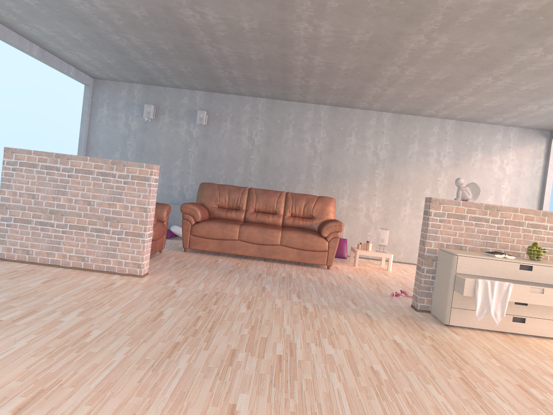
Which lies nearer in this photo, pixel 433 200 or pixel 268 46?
pixel 433 200

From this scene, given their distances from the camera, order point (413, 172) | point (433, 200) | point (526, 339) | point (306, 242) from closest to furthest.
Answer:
point (526, 339) → point (433, 200) → point (306, 242) → point (413, 172)

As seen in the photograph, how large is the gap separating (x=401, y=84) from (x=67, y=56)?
4.57m

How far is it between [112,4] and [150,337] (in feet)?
10.4

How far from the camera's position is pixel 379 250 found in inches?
281

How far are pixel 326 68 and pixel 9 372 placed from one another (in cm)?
465

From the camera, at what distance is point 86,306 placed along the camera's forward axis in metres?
3.30

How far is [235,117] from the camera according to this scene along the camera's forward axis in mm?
8033

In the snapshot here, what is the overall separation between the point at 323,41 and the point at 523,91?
2.67m

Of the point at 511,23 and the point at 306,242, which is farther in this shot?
the point at 306,242

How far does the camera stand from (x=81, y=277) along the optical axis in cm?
417

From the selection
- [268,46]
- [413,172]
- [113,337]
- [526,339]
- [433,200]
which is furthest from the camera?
[413,172]

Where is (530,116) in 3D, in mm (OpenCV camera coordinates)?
(3721, -1327, 7028)

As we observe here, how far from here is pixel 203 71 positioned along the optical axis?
6.61 metres

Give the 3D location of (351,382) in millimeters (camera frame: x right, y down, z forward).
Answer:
(388, 910, 2486)

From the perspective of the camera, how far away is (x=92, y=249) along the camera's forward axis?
14.6ft

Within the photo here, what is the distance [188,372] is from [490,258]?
2.71 metres

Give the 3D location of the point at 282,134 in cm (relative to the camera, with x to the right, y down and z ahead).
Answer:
(10, -123, 802)

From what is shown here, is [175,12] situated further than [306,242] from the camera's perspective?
No

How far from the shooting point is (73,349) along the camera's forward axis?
8.16 feet

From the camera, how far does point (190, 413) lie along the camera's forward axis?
1955mm

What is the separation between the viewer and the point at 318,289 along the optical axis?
4903 millimetres

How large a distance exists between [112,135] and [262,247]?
358cm
